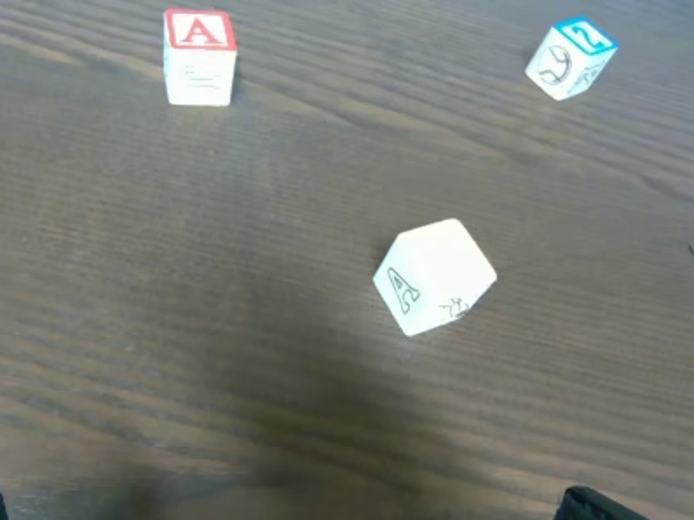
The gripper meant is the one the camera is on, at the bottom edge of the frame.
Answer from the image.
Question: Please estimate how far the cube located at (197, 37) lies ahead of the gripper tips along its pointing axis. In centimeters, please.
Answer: about 21.0 cm

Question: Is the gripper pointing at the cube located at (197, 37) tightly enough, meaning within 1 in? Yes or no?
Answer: no

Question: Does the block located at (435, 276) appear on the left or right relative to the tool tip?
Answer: right

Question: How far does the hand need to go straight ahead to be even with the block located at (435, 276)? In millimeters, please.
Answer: about 120 mm

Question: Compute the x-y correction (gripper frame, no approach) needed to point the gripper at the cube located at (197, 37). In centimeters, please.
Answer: 3.4 cm to the left and 7.3 cm up

